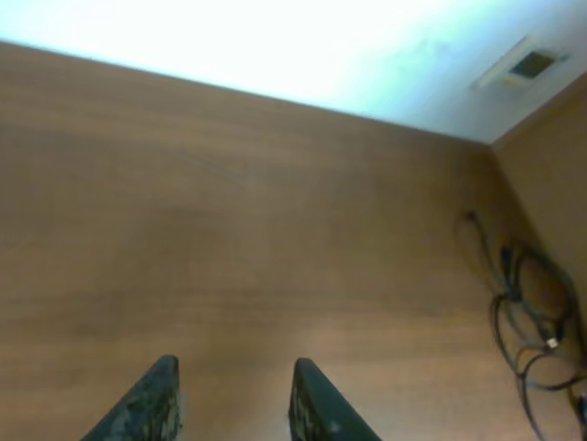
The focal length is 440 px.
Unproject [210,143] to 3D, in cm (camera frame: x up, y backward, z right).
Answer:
(11.9, -67.3, -12.9)

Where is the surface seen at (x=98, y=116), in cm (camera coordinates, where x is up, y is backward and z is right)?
(14.7, -59.1, -27.4)

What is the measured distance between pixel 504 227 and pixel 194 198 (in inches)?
27.38

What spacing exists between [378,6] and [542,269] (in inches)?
25.31

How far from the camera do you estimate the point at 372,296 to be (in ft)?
2.244

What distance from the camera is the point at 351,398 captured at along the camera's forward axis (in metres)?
0.577

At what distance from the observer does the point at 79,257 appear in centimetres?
48.1

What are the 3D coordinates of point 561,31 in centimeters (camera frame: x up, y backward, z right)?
(34.0, -85.0, 48.1)

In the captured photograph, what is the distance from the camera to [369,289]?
0.689 meters

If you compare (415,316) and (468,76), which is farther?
(468,76)

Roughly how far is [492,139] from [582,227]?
28.9cm

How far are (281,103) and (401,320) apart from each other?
1.405ft

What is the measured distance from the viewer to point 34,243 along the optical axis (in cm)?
46.2

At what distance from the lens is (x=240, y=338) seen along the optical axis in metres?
0.536

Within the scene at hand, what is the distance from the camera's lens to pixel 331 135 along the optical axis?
0.839 metres

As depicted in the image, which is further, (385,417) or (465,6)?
(465,6)

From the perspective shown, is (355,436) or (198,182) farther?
(198,182)

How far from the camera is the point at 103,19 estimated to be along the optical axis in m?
0.587

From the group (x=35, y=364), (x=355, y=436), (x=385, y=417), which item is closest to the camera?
(x=355, y=436)

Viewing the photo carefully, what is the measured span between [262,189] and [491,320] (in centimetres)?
46.4

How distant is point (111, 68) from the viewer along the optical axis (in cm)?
64.5

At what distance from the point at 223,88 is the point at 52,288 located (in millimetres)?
446

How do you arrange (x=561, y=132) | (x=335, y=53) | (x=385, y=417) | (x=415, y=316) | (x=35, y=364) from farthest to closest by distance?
(x=561, y=132), (x=335, y=53), (x=415, y=316), (x=385, y=417), (x=35, y=364)
